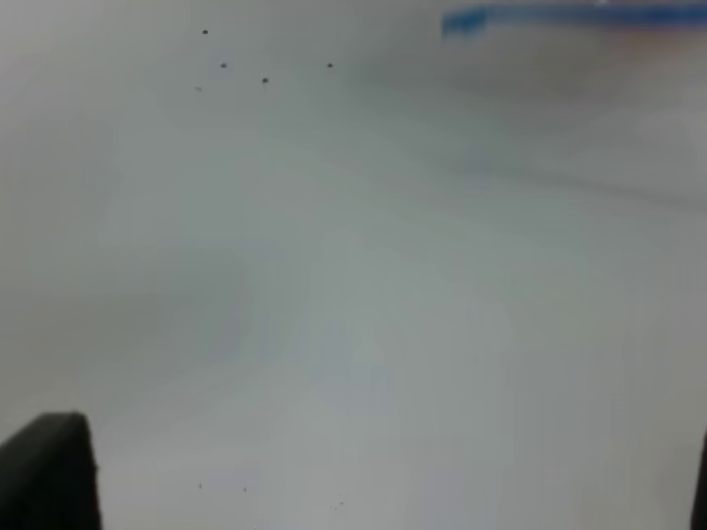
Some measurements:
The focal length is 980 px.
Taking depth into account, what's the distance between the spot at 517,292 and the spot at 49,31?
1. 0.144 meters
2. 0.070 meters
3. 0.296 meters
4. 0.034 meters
3
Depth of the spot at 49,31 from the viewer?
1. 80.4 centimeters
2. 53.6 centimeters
2
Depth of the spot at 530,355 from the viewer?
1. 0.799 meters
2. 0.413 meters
2
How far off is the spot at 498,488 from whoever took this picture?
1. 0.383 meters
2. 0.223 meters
1
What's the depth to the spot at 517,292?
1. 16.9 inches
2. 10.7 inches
1
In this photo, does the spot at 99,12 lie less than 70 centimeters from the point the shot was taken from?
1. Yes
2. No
1
